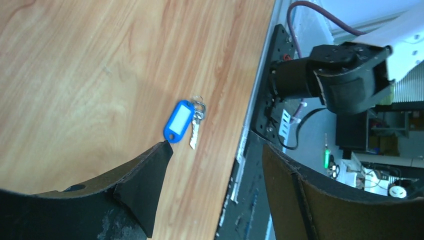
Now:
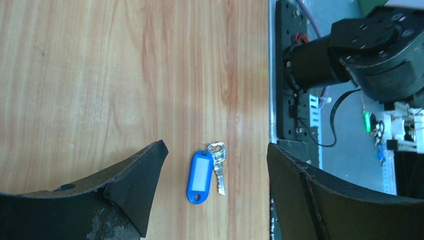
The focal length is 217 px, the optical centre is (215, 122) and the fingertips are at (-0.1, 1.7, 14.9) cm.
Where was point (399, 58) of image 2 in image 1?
[355, 73]
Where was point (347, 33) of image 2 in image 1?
[322, 52]
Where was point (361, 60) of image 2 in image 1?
[329, 72]
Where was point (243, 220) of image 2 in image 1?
[203, 181]
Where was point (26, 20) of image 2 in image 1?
out of view
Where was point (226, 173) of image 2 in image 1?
[200, 132]
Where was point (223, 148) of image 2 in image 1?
[204, 109]
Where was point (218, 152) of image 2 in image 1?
[199, 111]
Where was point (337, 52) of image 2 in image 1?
[312, 66]
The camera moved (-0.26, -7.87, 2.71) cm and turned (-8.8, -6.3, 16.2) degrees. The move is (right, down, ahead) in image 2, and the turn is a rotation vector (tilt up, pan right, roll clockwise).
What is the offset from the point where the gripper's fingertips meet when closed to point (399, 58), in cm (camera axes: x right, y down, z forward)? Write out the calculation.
Same point in image 1: (355, 73)
Lens distortion: small
Corrected for the turn = (355, 73) rotated by (8.8, 6.3, -16.2) degrees = (374, -16)
Disparity in y = -16 - 58 = -74 px
Pixels from centre = -16 - 122 = -138 px
Depth = (focal length · move down - pixels from centre · move ahead) / disparity = (217 · (-7.87) - (-138) · 2.71) / (-74) = (-1707.79 - (-373.98)) / (-74) = -1333.81 / (-74) = 18.0 cm
Right of the camera ≈ 15.4 cm
Down from the camera ≈ -5.4 cm
Offset = (right, down, depth) - fingertips = (15.4, -5.4, 18.0) - (-0.1, 1.7, 14.9) = (15.5, -7.1, 3.1) cm
Would closing now pinch that exact spot? no
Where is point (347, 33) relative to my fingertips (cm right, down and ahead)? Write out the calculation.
Same point in image 1: (322, 52)
Lens distortion: small
Corrected for the turn = (322, 52) rotated by (8.8, 6.3, -16.2) degrees = (330, -28)
Disparity in y = -28 - 33 = -61 px
Pixels from centre = -28 - 122 = -150 px
Depth = (focal length · move down - pixels from centre · move ahead) / disparity = (217 · (-7.87) - (-150) · 2.71) / (-61) = (-1707.79 - (-406.5)) / (-61) = -1301.29 / (-61) = 21.3 cm
Right of the camera ≈ 13.1 cm
Down from the camera ≈ -8.9 cm
Offset = (right, down, depth) - fingertips = (13.1, -8.9, 21.3) - (-0.1, 1.7, 14.9) = (13.2, -10.6, 6.4) cm
Would closing now pinch that exact spot? no
